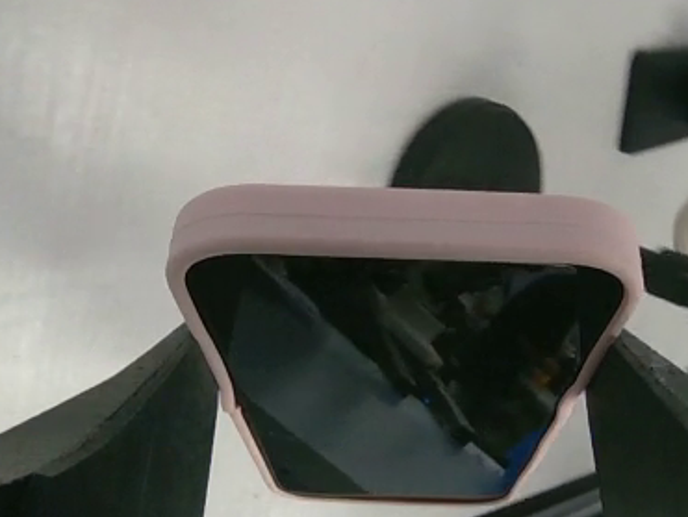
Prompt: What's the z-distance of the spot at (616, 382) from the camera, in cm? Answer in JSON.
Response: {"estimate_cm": 12.0}

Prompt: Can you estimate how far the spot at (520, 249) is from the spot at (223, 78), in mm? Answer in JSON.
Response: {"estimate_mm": 204}

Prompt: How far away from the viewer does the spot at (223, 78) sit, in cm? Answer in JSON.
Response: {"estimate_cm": 28.1}

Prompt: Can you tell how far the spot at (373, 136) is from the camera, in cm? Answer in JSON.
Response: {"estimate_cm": 33.8}

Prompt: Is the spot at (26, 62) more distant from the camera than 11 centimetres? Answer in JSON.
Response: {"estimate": true}

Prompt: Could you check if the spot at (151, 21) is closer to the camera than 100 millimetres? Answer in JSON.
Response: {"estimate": false}

